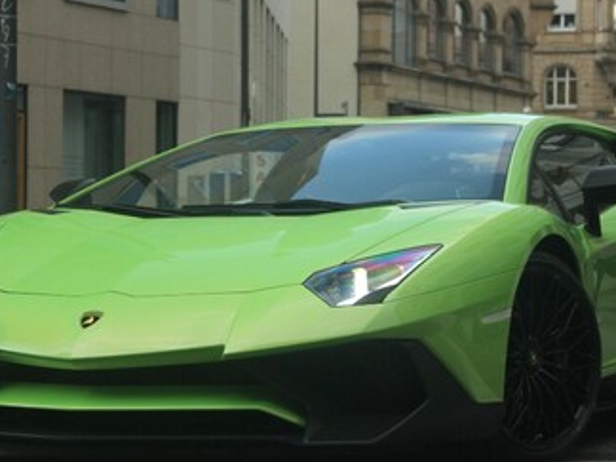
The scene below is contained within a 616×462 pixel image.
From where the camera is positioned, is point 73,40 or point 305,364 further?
point 73,40

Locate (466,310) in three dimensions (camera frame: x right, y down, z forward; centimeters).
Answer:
(48, 24, 638)

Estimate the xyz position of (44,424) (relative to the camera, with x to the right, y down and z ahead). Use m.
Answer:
(-0.79, 0.59, 6.34)

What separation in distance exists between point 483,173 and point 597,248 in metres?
0.53

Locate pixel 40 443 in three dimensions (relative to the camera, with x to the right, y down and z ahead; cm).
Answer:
(-81, 64, 636)

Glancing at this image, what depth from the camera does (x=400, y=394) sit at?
6250 millimetres

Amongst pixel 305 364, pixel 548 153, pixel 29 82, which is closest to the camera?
pixel 305 364

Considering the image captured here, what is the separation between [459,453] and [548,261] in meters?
0.70

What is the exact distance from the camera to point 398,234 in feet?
21.4

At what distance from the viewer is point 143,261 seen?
6643mm

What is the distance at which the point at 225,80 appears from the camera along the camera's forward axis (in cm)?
4778

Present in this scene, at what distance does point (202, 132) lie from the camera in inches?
1831

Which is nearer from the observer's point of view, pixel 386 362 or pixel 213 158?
pixel 386 362

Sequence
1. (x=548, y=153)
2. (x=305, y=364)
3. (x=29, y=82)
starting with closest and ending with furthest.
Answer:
1. (x=305, y=364)
2. (x=548, y=153)
3. (x=29, y=82)

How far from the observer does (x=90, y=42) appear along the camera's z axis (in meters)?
42.1

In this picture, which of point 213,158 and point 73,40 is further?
point 73,40

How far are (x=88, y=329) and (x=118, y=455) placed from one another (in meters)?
1.06

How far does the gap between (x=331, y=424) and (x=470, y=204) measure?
3.41 ft

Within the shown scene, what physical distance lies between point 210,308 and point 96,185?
172 cm

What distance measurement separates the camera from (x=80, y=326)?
634 cm

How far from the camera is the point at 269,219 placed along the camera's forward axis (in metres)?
6.97

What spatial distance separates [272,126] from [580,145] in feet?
3.83

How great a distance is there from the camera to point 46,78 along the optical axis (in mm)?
40678
